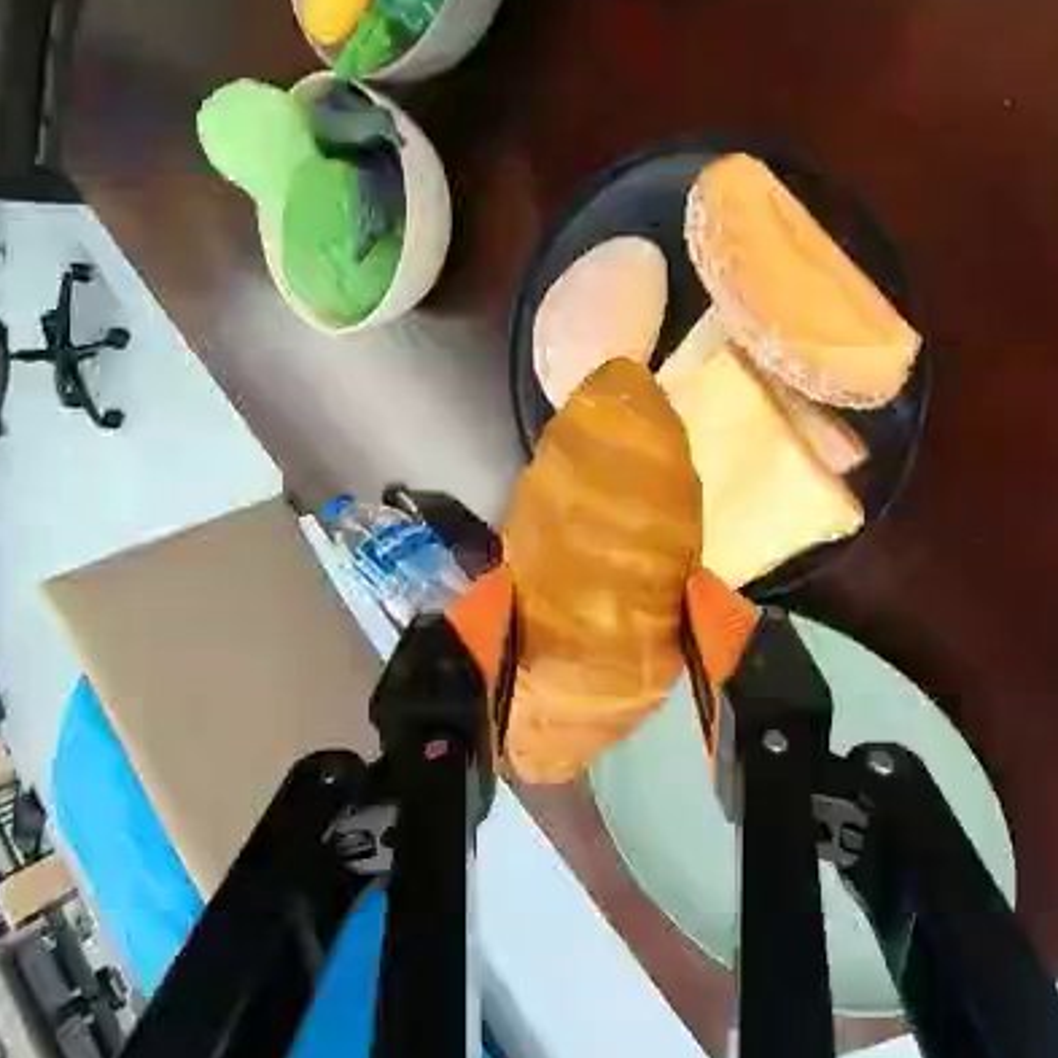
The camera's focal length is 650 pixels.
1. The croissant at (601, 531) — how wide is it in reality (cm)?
4.9
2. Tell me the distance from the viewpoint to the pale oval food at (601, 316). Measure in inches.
13.9
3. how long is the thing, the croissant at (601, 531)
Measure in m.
0.109
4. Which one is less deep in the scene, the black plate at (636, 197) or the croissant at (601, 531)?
croissant
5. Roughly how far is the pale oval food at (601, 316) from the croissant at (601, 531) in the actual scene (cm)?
21.0
